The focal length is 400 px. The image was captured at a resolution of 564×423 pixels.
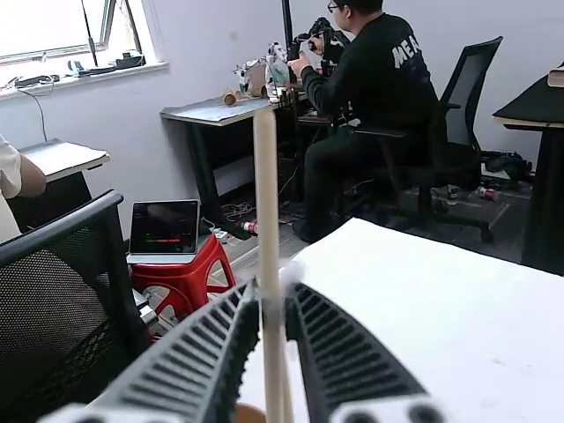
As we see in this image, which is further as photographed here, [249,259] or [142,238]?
[249,259]

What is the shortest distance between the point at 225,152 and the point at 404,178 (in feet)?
3.697

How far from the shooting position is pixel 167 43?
2154 millimetres

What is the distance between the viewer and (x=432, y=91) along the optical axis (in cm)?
167.9

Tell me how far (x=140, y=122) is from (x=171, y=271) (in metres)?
1.132

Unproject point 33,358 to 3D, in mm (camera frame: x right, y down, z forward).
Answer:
(-357, 209, 572)

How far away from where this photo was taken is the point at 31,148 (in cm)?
180.2

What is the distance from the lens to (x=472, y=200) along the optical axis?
7.828 ft

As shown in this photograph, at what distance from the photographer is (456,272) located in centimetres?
61.6

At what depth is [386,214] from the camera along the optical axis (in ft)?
7.415

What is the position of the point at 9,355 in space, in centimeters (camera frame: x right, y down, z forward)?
(-37.4, 19.6, 54.3)

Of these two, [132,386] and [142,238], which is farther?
[142,238]

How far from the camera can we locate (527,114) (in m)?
1.347

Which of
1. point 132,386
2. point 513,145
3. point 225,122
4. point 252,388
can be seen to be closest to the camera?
point 132,386

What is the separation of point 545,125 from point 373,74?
0.645m

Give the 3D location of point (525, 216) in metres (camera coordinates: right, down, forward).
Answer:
(1.299, 0.020, 2.138)

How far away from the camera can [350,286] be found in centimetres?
62.1

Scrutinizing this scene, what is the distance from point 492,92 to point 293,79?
1132mm

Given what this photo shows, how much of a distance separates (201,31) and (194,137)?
0.610 m

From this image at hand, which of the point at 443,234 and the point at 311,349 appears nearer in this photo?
the point at 311,349

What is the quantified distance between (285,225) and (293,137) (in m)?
0.539

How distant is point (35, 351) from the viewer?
1.877 ft

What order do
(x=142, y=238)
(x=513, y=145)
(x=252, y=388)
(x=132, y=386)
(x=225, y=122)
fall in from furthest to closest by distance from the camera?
(x=513, y=145) → (x=225, y=122) → (x=142, y=238) → (x=252, y=388) → (x=132, y=386)
